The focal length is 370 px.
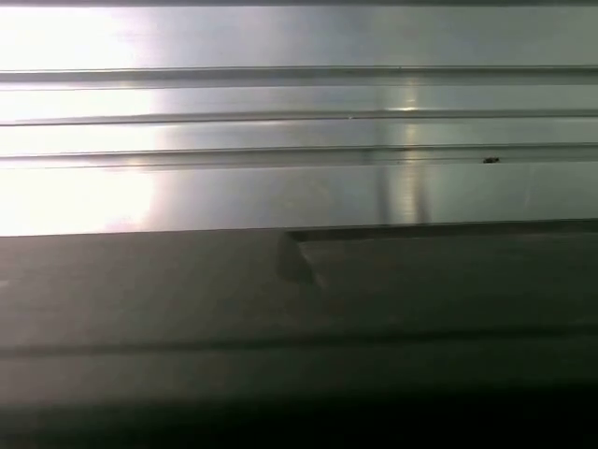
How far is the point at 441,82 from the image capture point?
19.0 centimetres

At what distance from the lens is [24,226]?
0.194 metres

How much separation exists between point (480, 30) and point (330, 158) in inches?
3.95

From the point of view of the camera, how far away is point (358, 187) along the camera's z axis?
0.653 feet

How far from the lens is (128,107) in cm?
18.5

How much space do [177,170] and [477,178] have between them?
161mm

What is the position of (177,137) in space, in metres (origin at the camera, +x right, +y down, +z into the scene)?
(-0.061, -0.047, 0.189)

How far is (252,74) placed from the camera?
7.30 inches

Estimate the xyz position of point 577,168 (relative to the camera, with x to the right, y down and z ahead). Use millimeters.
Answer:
(154, -33, 202)

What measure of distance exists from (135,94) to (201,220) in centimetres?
7.1

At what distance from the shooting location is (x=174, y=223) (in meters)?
0.198

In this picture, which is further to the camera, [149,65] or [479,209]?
[479,209]

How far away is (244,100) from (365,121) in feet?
0.207

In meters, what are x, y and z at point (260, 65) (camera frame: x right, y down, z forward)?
(-0.018, -0.082, 0.185)

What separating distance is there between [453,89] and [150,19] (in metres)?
0.156

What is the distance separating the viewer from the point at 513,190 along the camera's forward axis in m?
0.202

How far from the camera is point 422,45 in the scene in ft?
0.614

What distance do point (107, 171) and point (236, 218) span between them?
7.1 cm

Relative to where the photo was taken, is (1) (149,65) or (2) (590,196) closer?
(1) (149,65)

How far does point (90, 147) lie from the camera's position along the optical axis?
7.41 inches
